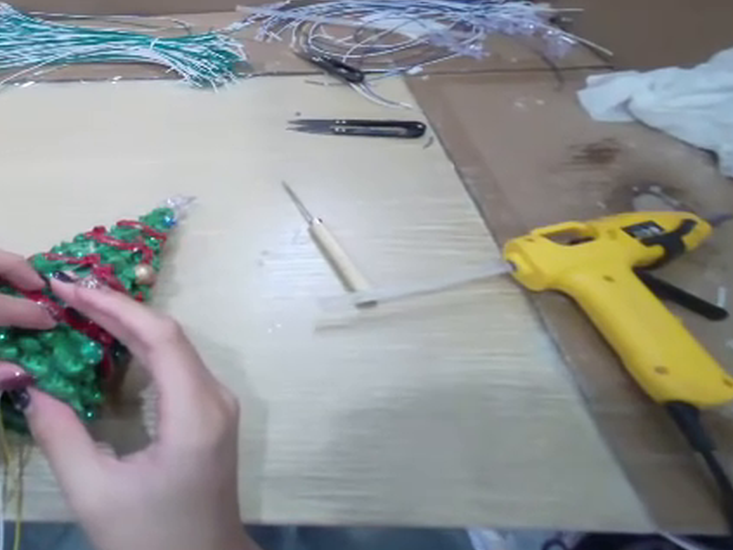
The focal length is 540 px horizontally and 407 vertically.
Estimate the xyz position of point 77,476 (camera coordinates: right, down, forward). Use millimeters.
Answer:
(-100, 93, 205)

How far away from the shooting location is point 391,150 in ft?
1.398

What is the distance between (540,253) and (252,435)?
18.9 centimetres

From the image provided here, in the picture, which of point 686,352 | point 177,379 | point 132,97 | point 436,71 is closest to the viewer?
point 177,379

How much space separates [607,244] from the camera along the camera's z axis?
0.348 metres

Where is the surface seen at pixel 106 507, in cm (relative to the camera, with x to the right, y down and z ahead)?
(-8.8, 10.3, 20.5)

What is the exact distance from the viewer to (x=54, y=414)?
0.205 m

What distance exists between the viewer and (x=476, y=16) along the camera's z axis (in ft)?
1.833

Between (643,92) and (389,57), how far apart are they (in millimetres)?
193

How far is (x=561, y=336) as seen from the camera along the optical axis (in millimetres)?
350

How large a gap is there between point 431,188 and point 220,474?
0.885 feet

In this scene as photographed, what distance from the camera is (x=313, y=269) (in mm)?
349

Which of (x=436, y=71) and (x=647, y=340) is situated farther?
(x=436, y=71)

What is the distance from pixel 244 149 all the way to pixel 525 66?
28.3 cm

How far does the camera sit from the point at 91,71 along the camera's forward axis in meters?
0.439

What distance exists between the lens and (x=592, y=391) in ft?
1.103

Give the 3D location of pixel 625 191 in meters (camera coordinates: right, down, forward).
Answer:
(0.162, -0.077, 0.424)

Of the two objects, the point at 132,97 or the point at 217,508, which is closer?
the point at 217,508

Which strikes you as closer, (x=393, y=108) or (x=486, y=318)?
(x=486, y=318)

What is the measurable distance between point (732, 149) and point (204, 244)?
35.1 cm

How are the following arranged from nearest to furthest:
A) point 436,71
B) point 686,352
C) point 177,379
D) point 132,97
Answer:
point 177,379
point 686,352
point 132,97
point 436,71

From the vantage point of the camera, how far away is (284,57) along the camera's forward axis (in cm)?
48.4

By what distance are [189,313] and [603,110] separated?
14.62 inches
